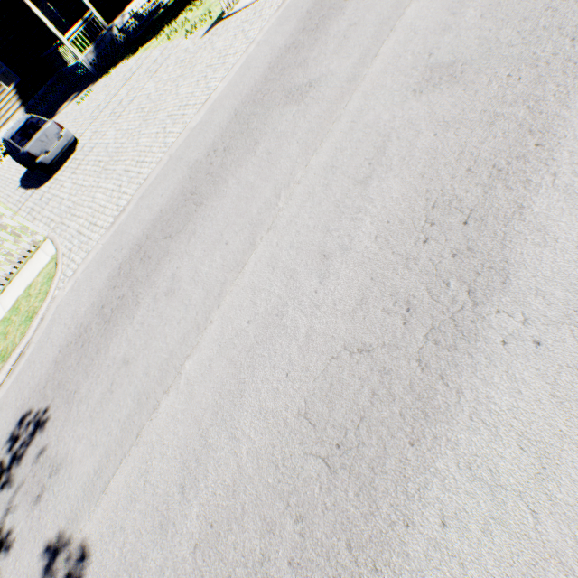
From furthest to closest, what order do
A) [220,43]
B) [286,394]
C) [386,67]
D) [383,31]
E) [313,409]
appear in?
[220,43] → [383,31] → [386,67] → [286,394] → [313,409]

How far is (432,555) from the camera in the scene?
2.12 meters

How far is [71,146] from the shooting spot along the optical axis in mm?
11711

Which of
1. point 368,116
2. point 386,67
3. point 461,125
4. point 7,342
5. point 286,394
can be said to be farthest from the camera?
point 7,342

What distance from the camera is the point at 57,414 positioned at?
4770mm

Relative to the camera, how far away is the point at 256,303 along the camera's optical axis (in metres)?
3.91

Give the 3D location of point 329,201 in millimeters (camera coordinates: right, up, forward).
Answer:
(580, 1257, 4168)

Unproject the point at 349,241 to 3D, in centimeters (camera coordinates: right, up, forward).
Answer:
(77, 61, 370)

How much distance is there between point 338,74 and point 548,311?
5482 mm

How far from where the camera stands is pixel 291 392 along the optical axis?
10.3 feet

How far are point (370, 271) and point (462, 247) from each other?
3.14 ft

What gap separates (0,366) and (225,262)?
5843mm

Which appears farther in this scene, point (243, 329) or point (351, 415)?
point (243, 329)

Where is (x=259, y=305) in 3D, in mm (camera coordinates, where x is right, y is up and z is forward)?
(-394, -224, 3879)

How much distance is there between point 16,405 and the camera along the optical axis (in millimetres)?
5469

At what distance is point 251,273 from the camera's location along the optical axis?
13.8 ft

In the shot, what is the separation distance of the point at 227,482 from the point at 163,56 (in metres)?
16.1

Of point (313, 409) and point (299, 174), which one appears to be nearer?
point (313, 409)

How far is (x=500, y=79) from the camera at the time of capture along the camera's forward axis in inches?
149

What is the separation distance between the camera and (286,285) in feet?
12.6

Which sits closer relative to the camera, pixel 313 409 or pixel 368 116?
pixel 313 409

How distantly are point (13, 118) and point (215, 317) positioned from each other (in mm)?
24624

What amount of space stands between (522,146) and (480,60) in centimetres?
186
